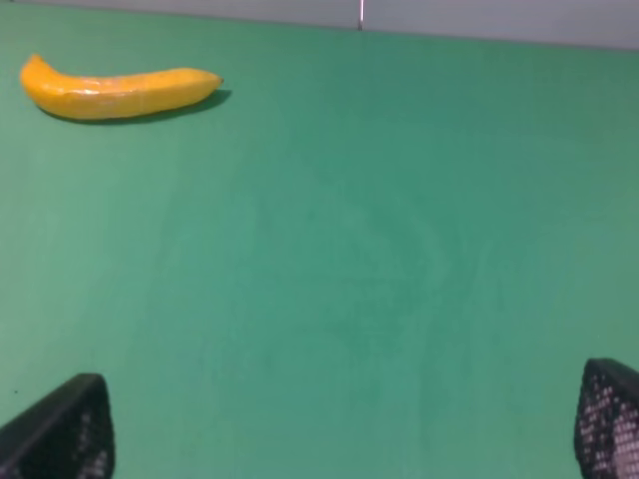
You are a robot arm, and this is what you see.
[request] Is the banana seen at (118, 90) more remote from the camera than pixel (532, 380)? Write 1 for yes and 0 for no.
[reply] 1
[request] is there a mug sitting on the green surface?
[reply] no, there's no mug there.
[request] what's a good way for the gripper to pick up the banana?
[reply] gently, around its middle
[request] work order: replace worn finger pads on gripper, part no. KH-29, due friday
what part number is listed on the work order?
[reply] KH-29
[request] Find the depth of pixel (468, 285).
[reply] 43.1 centimetres
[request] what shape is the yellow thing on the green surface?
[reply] long and slightly curved
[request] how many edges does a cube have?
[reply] twelve
